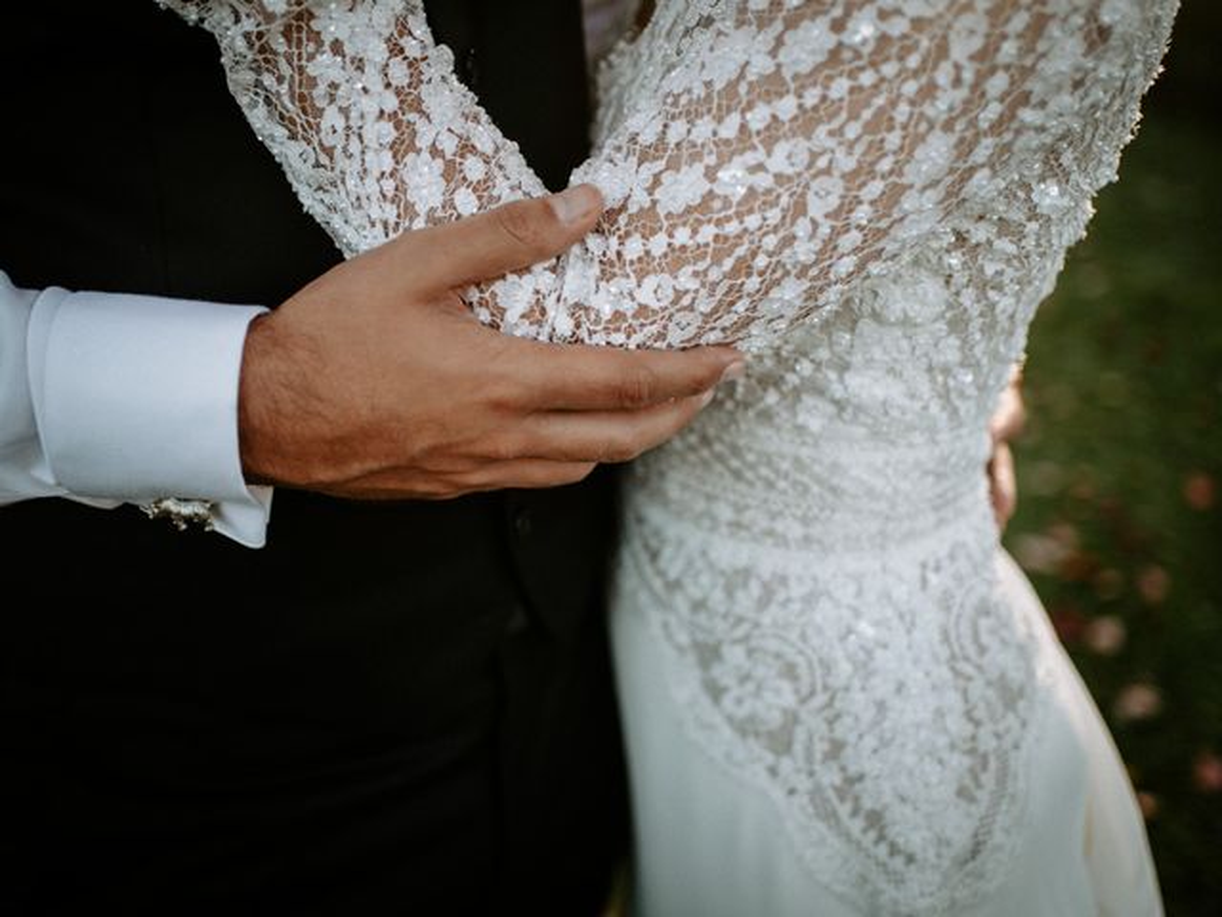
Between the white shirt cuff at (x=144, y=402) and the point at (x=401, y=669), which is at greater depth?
the point at (x=401, y=669)
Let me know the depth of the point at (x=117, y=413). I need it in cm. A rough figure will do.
~44 cm
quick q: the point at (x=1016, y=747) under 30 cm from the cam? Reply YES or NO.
NO
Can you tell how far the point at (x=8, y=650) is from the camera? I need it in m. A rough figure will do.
~0.54 m
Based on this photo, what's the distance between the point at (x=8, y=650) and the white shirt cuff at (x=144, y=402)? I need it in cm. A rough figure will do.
~17 cm
